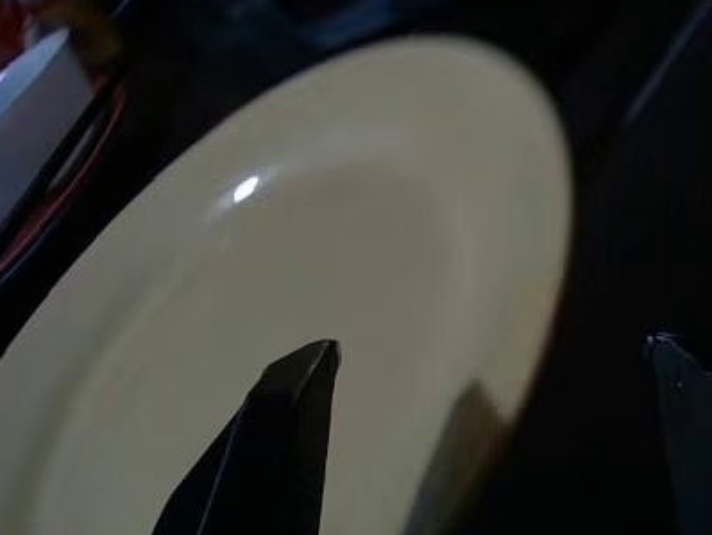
Is it the surface at x=455, y=346 or the surface at x=279, y=213 that's farther from the camera? Answer in JSON.
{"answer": "surface at x=279, y=213"}
Which is farther away in this picture, the surface at x=559, y=15 or the surface at x=274, y=464? Answer in JSON.
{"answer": "surface at x=559, y=15"}
What's the depth of the surface at x=703, y=514 in this frame? Use cm. No need to be exact. Answer in JSON.
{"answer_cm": 8}
Tell me how far into the scene the surface at x=317, y=108 sits, measured from the camera. Use cm. No need to be exact. Answer in JSON.
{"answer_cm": 23}
What's the z-distance of the surface at x=54, y=500 from the camera? Use cm. No need to be exact. Answer in JSON.
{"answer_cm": 22}
